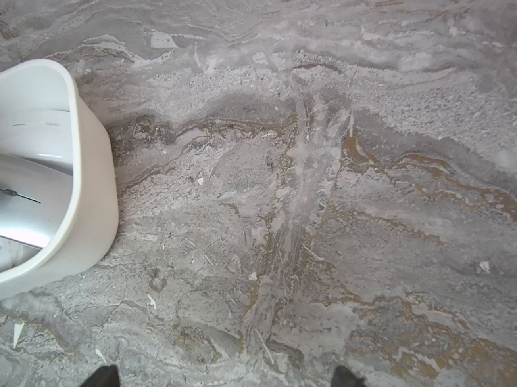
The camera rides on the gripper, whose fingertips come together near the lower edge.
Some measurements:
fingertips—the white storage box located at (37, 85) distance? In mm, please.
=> 264
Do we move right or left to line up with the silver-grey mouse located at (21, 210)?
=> left
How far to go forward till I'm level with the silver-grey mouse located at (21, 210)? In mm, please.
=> 116
